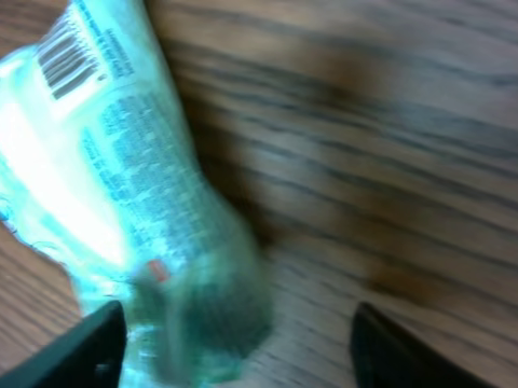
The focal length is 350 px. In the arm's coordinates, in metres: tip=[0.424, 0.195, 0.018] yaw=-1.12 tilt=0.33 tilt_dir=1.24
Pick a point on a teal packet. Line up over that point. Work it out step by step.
Teal packet: at (70, 149)
Spot straight below the gripper: (237, 317)
Offset right in the picture ≈ -0.039 m
Offset up in the picture ≈ 0.046 m
Picture right, in the arm's axes = (cos(yaw), sin(yaw)) = (cos(-1.12), sin(-1.12)) = (0.436, -0.900)
Picture up, in the arm's axes = (-sin(yaw), cos(yaw)) = (0.900, 0.436)
Move = offset right * picture right + offset up * picture up = -0.039 * (0.436, -0.900) + 0.046 * (0.900, 0.436) = (0.024, 0.055) m
Goal = tip + move = (0.424, 0.195) + (0.024, 0.055) = (0.448, 0.250) m
Length of the move = sqrt(0.024^2 + 0.055^2) = 0.060 m
Lined up before moving (within 0.02 m)? 0.060 >= 0.02, so no
